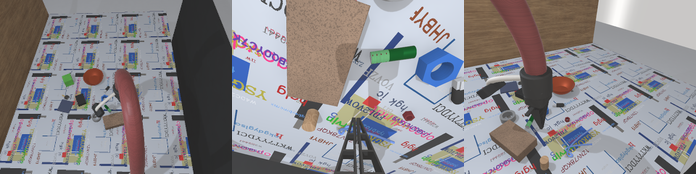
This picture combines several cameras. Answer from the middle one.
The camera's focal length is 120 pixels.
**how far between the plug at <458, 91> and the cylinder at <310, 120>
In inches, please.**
8.5 inches

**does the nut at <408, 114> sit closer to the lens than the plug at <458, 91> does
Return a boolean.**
false

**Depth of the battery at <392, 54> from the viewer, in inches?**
5.3 inches

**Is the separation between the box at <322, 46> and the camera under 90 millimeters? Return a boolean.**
false

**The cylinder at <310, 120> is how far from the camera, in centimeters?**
18.7 centimeters

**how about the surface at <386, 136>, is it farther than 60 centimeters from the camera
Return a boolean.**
false

